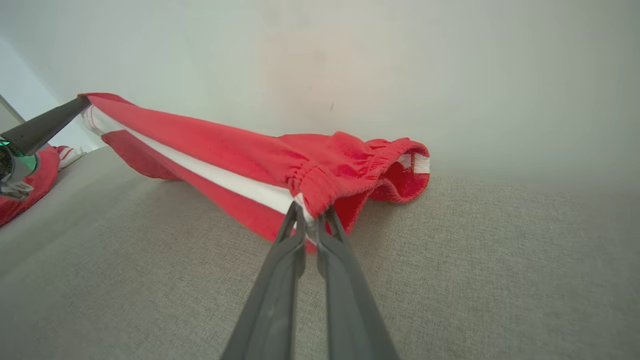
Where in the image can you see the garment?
[224,155]

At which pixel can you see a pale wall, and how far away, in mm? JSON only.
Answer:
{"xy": [450, 75], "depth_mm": 297}

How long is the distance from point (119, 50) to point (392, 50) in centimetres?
60.3

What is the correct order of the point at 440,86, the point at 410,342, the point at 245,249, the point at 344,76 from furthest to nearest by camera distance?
the point at 344,76, the point at 440,86, the point at 245,249, the point at 410,342

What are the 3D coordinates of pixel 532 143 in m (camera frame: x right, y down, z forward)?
(0.268, -0.072, 0.303)

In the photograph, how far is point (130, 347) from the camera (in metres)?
0.170

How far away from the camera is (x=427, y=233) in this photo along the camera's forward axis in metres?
0.193

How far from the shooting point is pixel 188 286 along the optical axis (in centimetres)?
20.0

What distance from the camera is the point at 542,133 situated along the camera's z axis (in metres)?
0.291

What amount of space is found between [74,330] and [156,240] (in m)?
0.096

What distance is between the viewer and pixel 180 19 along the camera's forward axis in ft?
1.351

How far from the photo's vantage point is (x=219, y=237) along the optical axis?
0.783 ft

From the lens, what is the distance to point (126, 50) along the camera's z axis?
51.6 cm

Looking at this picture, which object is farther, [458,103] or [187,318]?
[458,103]

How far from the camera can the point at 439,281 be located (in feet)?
0.524

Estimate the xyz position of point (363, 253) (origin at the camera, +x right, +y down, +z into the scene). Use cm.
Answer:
(3.3, 4.1, 18.9)

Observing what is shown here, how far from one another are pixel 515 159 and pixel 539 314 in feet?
0.865

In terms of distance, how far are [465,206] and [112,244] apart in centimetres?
36.1

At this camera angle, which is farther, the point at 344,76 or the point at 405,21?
the point at 344,76
